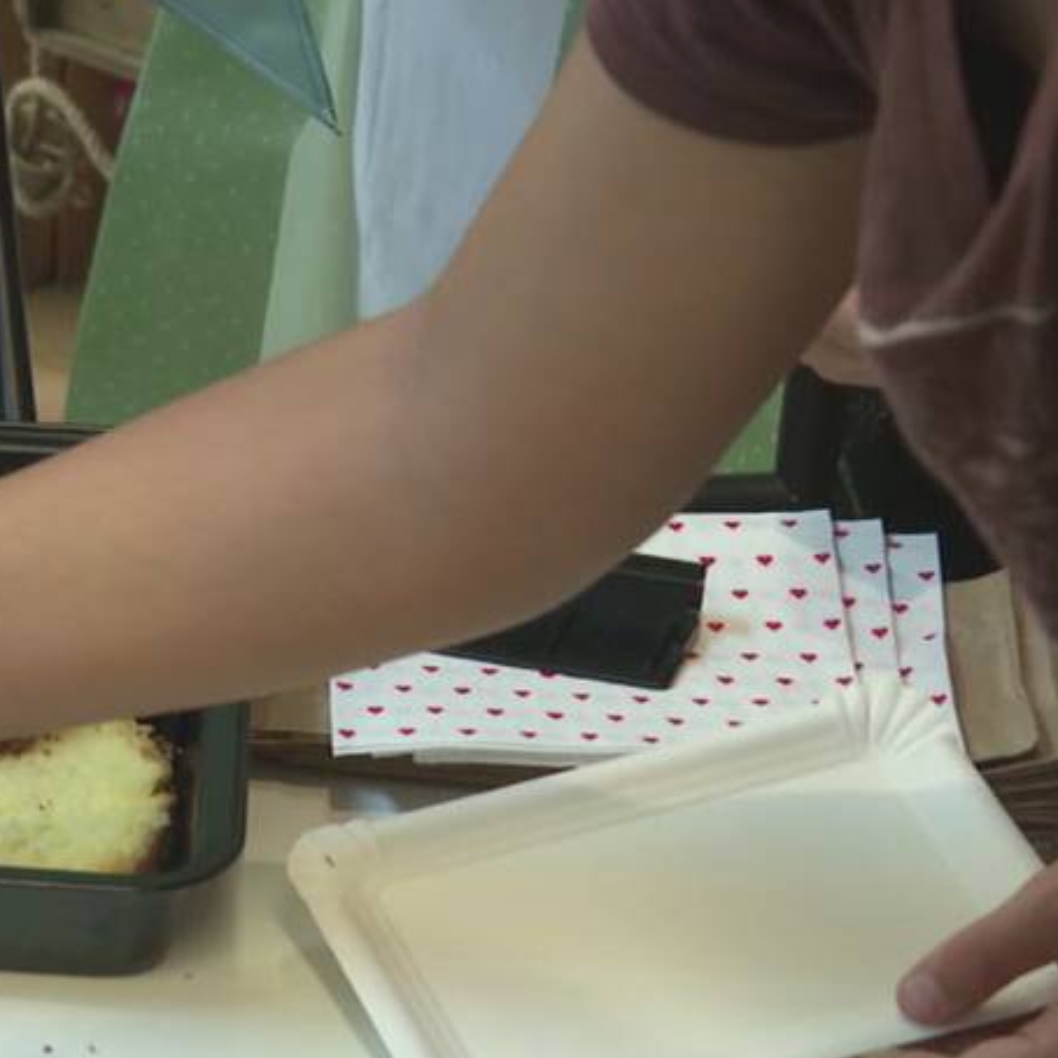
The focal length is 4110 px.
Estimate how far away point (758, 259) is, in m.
0.98
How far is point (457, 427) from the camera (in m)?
1.04
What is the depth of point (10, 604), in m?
1.10
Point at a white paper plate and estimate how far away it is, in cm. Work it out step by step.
Pixel: (667, 912)
Opposite edges: (353, 982), (1019, 840)
Size in pixels = sqrt((1019 - 353)^2 + (982 - 840)^2) = 681 px
Actual size ≈ 19.0 cm
Distance from the camera = focal length * actual size / size in pixels = 4110 * 19.0 / 681 = 114.7 cm
